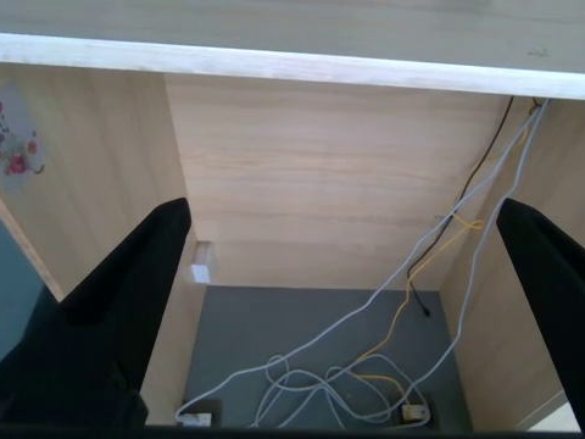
> Which would the camera see as farther away: pixel (584, 48) or pixel (494, 245)? Answer in a sentence.
Of pixel (584, 48) and pixel (494, 245), the one farther from the camera is pixel (494, 245).
> distance from camera to pixel (232, 321)? Answer in a sentence.
Pixel (232, 321) appears at a camera distance of 1198 mm.
> Which is nearer to us in this shot, pixel (182, 174) or pixel (483, 29)? Answer in a sentence.
Looking at pixel (182, 174) and pixel (483, 29), the camera sits closer to pixel (483, 29).
> Check whether the distance from the camera to pixel (173, 385) is below 420 mm. (yes/no)
No
> Camera-to-pixel (29, 77) range? Answer in a sentence.
Along the camera's viewing axis, pixel (29, 77) is 408 mm out.
